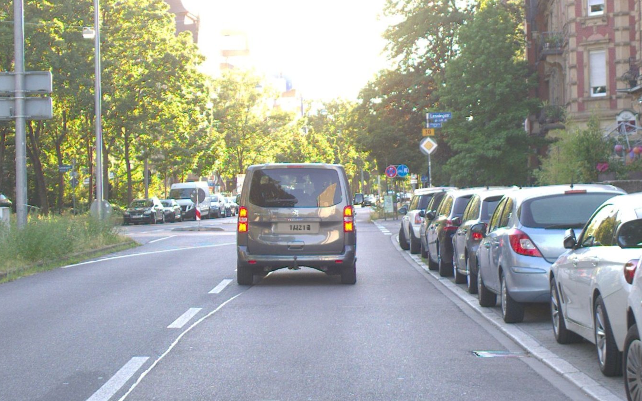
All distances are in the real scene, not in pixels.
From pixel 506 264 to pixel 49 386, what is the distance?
26.2 feet

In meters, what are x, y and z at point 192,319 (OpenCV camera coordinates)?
(-1.45, 1.33, 18.40)

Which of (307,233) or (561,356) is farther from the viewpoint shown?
(307,233)

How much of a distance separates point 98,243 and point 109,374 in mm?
23050

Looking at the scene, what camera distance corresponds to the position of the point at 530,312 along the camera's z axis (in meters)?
17.7

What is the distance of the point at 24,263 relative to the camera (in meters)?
28.2

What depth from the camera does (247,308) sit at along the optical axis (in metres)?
20.3

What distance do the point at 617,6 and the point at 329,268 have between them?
1935 inches

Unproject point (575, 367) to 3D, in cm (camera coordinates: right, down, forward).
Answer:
(215, 141, 1380)

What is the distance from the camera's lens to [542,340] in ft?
52.6

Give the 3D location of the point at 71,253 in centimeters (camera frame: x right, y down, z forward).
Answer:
(-495, 105, 3235)

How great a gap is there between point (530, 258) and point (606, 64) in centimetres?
5654

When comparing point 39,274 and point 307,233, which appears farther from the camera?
point 39,274

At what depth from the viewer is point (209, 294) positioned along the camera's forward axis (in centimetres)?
2306

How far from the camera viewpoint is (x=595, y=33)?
7284cm

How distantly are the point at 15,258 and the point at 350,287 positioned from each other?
22.4 feet

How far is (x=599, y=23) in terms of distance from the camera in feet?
238

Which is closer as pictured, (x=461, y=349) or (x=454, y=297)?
(x=461, y=349)

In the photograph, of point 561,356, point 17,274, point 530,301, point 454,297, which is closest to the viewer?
point 561,356

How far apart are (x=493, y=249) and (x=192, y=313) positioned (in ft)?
12.5

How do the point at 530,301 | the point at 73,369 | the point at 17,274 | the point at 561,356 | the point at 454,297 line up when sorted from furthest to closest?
the point at 17,274 → the point at 454,297 → the point at 530,301 → the point at 561,356 → the point at 73,369

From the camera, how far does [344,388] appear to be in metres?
12.3

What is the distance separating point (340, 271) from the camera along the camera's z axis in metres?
24.4
